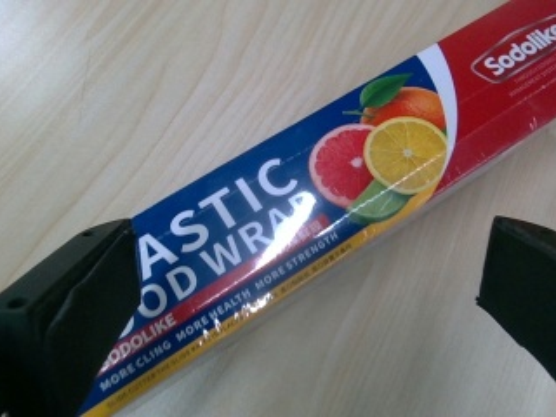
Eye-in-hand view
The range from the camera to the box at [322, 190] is 12.9 centimeters.
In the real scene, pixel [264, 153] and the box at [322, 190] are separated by 2.4 centimeters, point to point.
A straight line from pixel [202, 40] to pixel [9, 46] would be 10.6 centimeters long.
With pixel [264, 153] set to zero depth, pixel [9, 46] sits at 7.0 centimeters.
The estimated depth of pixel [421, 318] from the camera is 17.1 centimeters.
